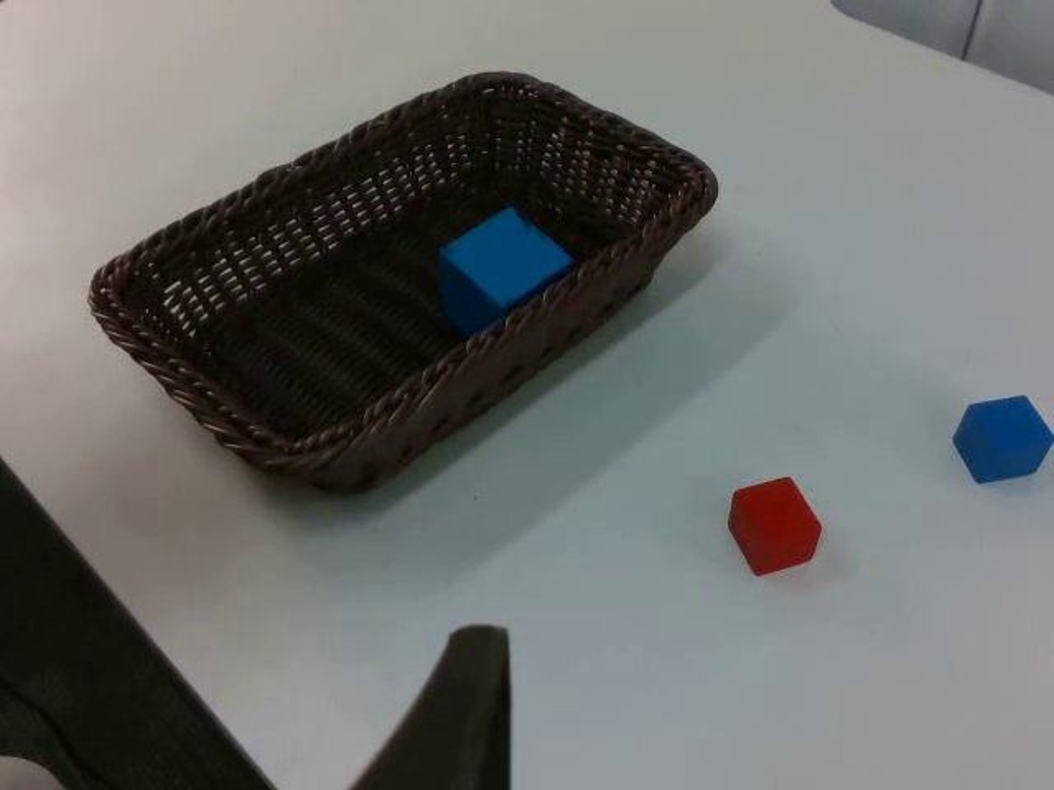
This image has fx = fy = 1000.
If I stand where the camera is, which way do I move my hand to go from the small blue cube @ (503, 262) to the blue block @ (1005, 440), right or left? right
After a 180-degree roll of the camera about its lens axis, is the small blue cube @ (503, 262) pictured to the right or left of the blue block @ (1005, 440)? right
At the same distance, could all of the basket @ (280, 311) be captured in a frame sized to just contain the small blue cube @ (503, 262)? no
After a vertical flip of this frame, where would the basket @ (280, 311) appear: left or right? left
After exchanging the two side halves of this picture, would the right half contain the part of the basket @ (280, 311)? yes
